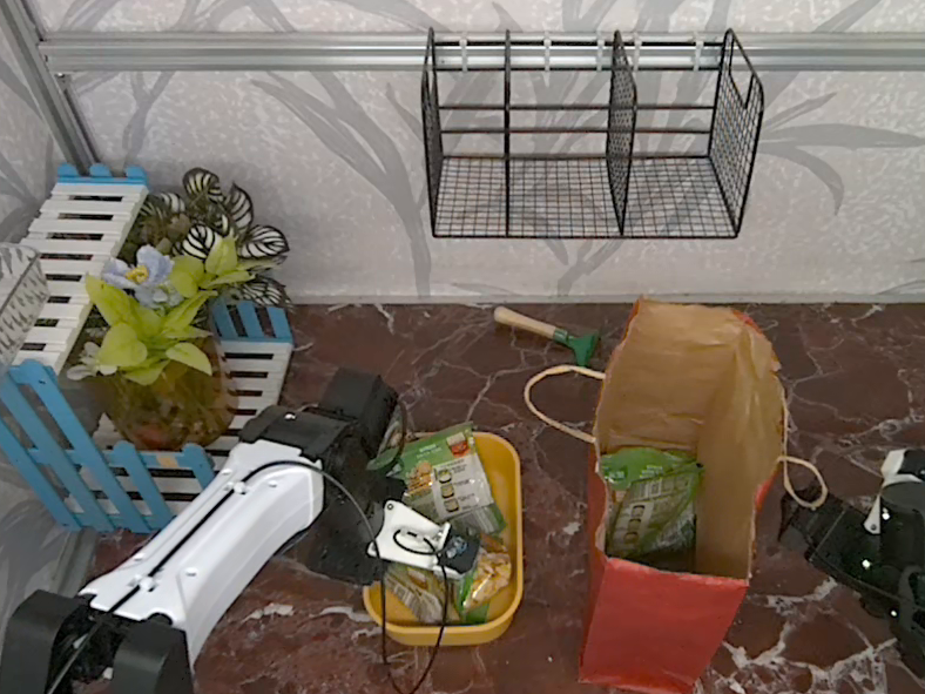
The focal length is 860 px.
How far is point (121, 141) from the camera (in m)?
1.069
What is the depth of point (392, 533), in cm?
76.6
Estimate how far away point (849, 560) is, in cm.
79.3
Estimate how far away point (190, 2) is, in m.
0.943
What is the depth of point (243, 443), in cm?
62.1
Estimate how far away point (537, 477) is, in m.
1.053
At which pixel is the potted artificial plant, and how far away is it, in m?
(160, 349), 0.851 m
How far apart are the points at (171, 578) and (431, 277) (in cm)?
80.5
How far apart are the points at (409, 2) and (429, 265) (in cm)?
38.5
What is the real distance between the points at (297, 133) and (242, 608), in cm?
56.7
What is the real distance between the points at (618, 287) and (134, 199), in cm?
64.7
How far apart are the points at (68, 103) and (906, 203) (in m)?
1.055
